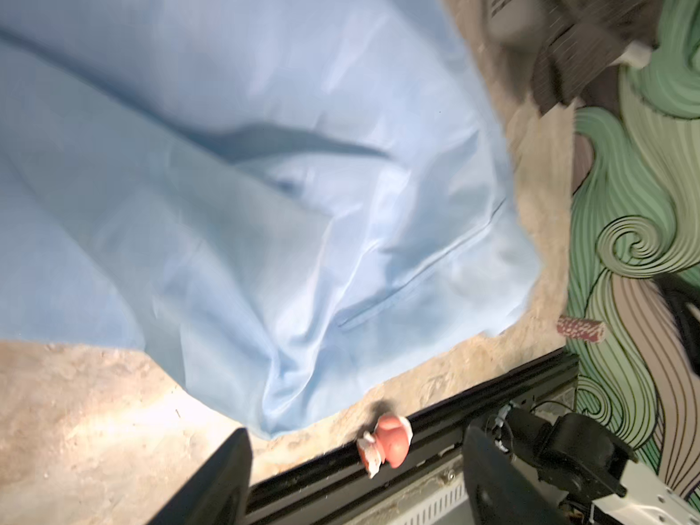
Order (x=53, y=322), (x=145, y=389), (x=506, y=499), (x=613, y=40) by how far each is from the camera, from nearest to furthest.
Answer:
1. (x=506, y=499)
2. (x=53, y=322)
3. (x=145, y=389)
4. (x=613, y=40)

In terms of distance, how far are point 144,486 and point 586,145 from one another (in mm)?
880

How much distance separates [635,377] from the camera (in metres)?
0.58

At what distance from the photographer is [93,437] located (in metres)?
0.20

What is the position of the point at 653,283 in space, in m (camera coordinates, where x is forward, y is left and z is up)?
(0.556, -0.582, -0.037)

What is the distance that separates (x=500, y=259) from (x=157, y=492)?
32.2 centimetres

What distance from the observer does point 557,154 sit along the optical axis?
0.56m

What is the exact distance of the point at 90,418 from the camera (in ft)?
0.67

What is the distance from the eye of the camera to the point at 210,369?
0.18m

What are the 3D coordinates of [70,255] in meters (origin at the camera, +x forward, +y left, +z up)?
(0.179, 0.163, 0.004)

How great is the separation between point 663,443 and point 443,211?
0.70 meters

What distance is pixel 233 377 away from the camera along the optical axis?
188mm

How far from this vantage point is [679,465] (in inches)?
20.71

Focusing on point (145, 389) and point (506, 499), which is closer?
point (506, 499)

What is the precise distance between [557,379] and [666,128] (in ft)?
1.58

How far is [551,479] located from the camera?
0.37m

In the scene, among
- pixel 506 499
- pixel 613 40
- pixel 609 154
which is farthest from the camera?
pixel 609 154

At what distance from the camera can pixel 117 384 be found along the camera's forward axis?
0.690 ft

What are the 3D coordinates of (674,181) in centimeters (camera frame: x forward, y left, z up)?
(53.2, -59.0, 13.7)

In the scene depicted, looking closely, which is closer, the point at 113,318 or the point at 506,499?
the point at 506,499

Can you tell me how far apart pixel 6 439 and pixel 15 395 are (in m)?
0.03

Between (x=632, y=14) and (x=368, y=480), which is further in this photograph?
(x=632, y=14)

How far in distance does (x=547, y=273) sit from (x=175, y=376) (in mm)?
611
